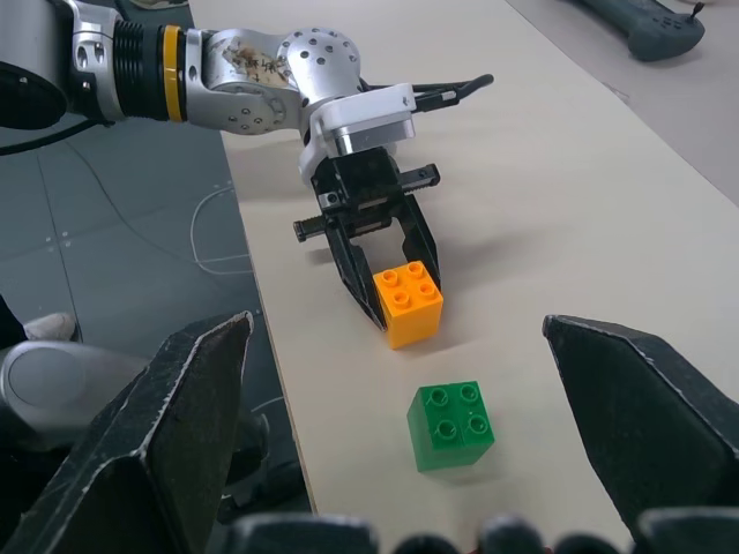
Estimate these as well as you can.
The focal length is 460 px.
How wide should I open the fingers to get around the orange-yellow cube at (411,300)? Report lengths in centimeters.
Just about 3.4 centimeters.
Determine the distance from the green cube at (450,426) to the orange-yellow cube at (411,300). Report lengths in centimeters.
Close to 7.0 centimeters.
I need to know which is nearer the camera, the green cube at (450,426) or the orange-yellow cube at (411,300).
The green cube sits closer.
